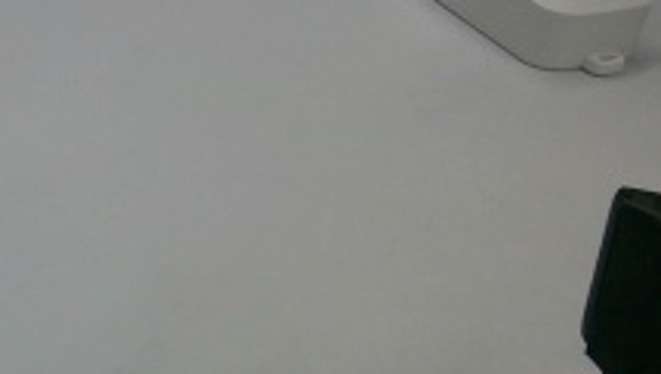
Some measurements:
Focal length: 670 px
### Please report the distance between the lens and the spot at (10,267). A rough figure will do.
The depth is 9 in.

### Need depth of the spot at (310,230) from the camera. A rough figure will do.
10 in, roughly.

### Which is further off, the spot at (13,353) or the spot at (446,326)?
I'd go with the spot at (446,326).

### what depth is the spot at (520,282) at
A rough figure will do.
Estimated at 10 in.

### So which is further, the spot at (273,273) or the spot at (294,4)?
The spot at (294,4) is further away.

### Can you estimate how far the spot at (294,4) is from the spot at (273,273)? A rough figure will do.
10 in

